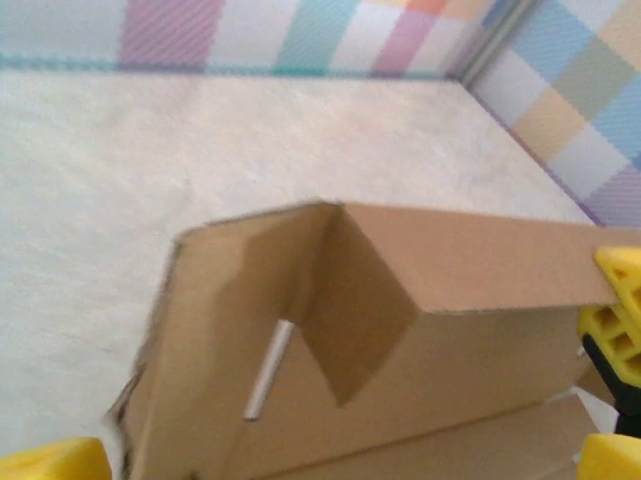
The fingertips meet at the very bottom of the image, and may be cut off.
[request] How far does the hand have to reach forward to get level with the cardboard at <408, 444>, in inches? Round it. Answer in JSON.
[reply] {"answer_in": 6}
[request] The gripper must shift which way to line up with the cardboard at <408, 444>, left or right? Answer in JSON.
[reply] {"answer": "right"}
